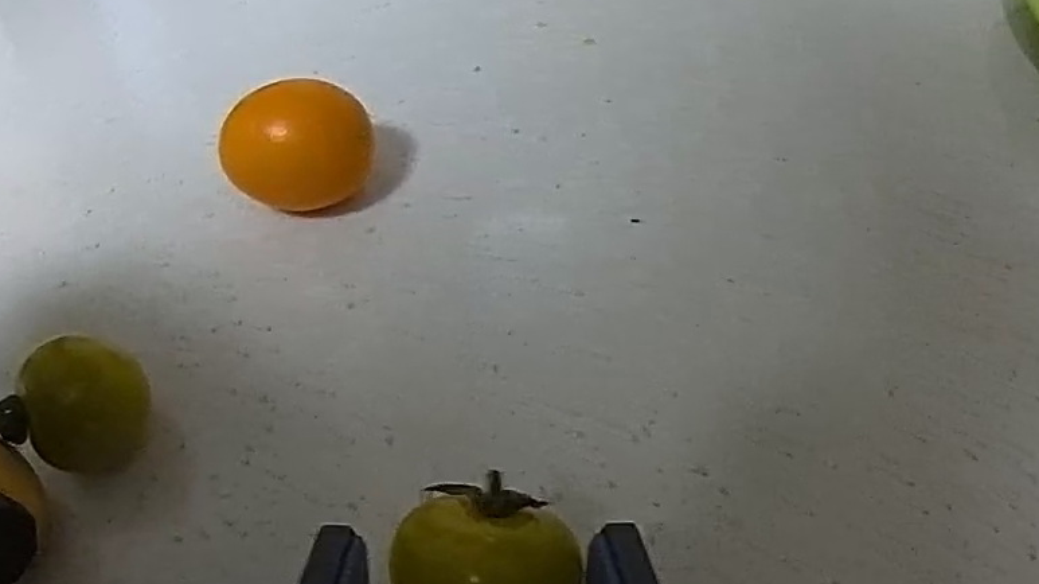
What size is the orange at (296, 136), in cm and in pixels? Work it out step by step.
Actual size ≈ 3.2 cm
Edges: (296, 78), (296, 211)
Apparent size = 211 − 78 = 133 px
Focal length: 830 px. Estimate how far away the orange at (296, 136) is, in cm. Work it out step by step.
Depth = focal length × actual size ÷ apparent size = 830 × 3.2 ÷ 133 = 20.0 cm
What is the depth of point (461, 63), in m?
0.24
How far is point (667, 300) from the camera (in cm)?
17.9
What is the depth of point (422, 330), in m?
0.18
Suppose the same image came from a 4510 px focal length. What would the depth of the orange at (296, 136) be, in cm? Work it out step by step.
Depth = focal length × actual size ÷ apparent size = 4510 × 3.2 ÷ 133 = 108.5 cm
